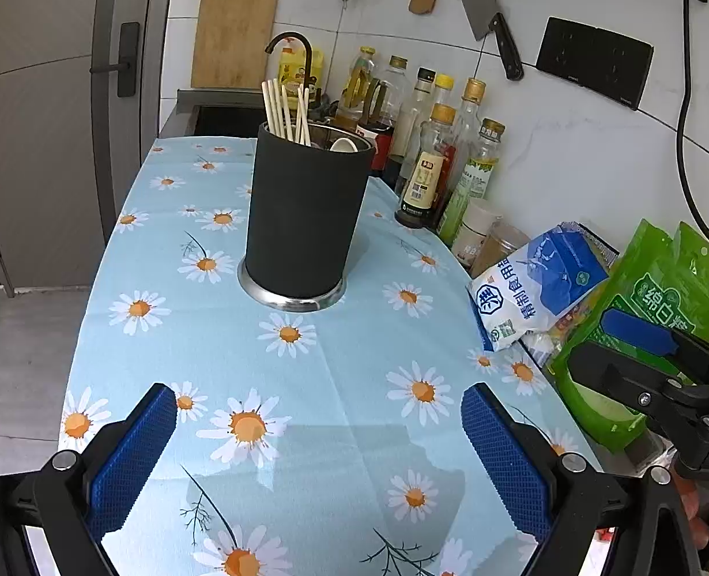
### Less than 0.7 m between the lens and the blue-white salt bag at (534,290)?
yes

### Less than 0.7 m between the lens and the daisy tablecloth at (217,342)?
yes

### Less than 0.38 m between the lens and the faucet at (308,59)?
no

